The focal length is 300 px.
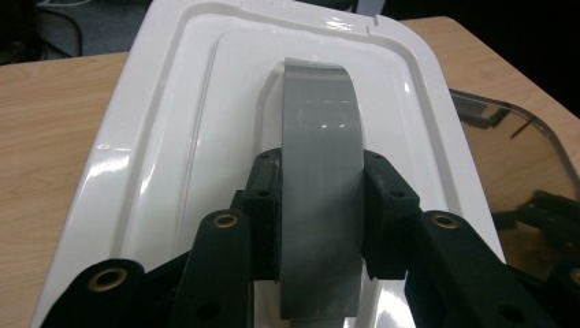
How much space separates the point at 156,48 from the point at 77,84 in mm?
297

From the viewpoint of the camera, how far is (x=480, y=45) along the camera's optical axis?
1.898ft

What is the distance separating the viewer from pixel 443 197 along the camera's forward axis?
0.463 feet

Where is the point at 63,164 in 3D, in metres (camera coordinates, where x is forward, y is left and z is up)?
(0.301, 0.232, 0.000)

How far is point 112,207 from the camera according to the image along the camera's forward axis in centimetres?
9.6

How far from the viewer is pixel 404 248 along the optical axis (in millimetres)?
78

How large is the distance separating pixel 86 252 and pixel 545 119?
0.610m

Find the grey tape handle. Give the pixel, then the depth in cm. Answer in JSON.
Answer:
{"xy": [319, 170], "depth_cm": 8.8}

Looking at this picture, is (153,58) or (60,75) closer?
(153,58)

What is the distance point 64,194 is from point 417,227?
1.069 ft

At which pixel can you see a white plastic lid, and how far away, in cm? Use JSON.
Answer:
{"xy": [170, 137], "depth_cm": 12.3}

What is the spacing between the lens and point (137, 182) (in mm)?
105

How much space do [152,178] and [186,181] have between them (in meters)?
0.012

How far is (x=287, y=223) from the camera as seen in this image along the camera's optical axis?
0.085 meters

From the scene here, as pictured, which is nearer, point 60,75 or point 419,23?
point 60,75

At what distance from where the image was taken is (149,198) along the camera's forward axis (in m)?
0.103

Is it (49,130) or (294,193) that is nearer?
(294,193)

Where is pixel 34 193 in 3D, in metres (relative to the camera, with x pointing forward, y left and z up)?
(0.279, 0.242, -0.028)

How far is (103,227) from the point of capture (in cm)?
9.3
